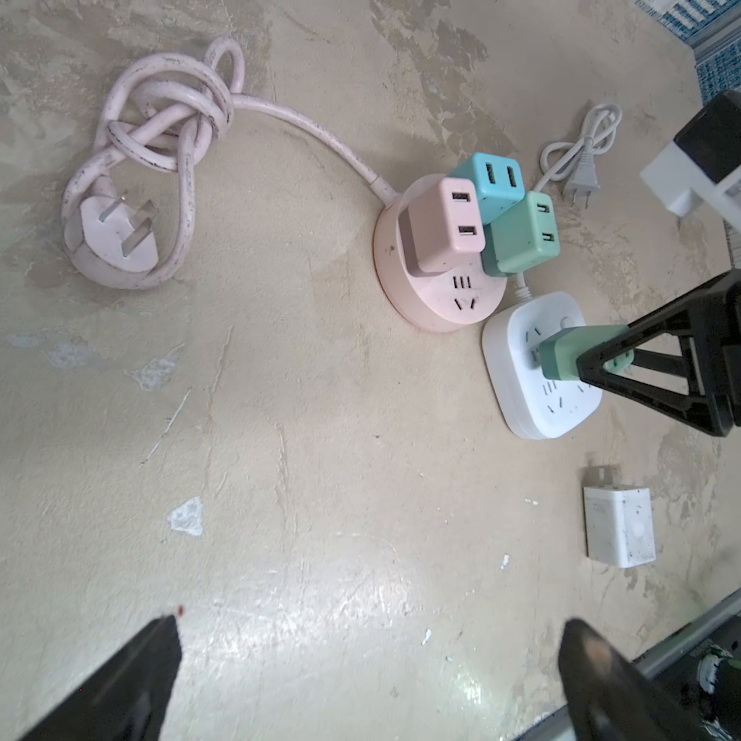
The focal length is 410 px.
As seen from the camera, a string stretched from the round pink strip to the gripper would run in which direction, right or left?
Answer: left
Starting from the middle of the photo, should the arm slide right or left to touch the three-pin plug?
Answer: left
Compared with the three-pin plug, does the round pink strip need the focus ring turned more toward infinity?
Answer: yes
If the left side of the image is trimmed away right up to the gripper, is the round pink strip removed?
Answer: no
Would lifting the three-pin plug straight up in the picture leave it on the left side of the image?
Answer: yes
